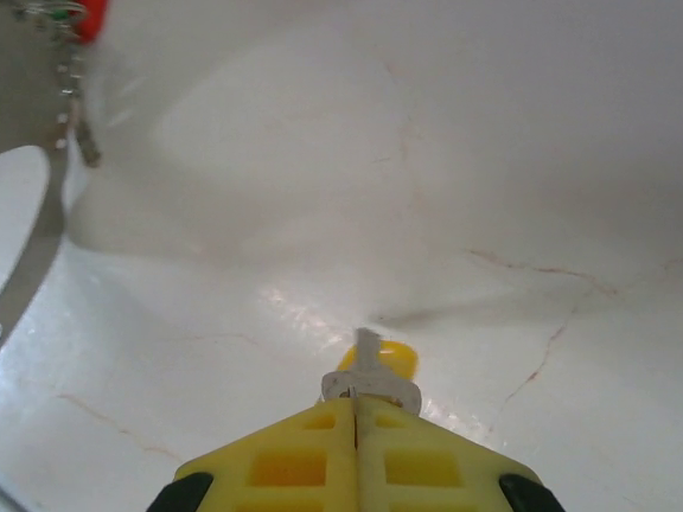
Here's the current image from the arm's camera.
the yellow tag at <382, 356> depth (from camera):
0.160 m
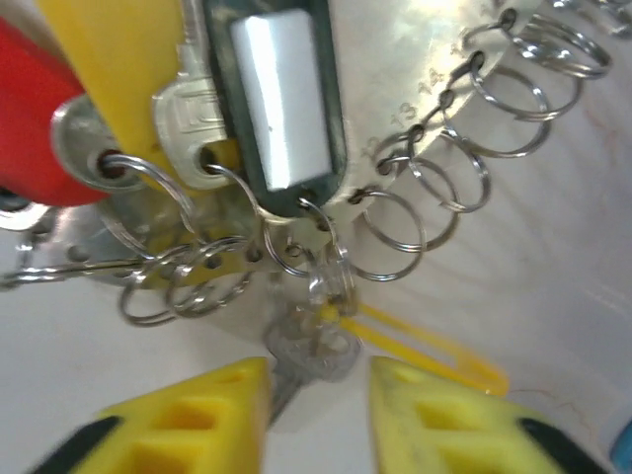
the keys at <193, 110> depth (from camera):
0.067 m
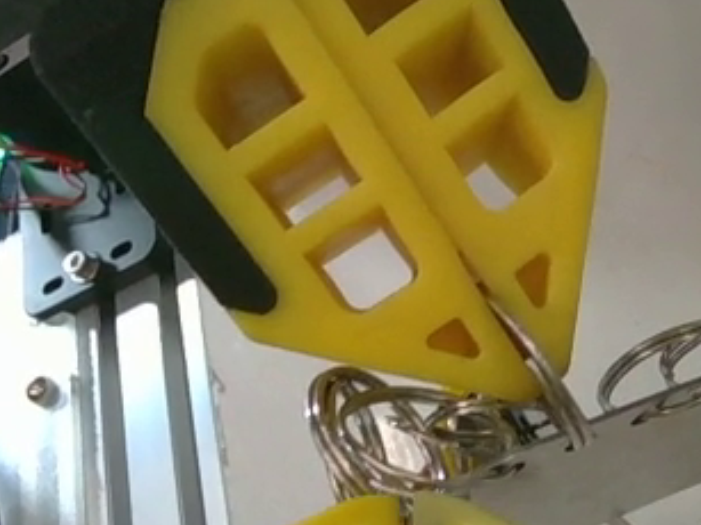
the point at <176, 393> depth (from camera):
0.328 m
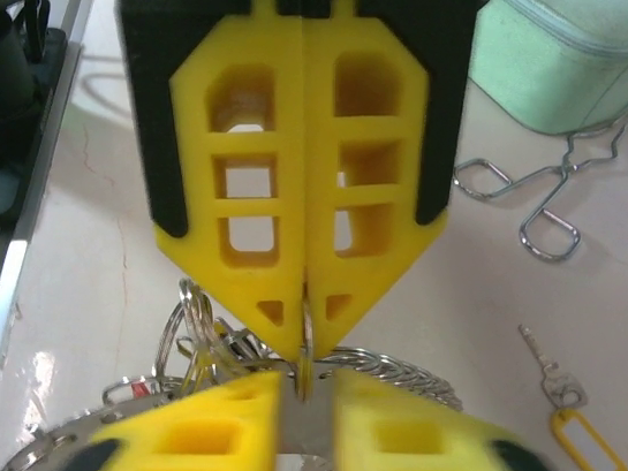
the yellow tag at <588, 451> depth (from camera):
0.244 m
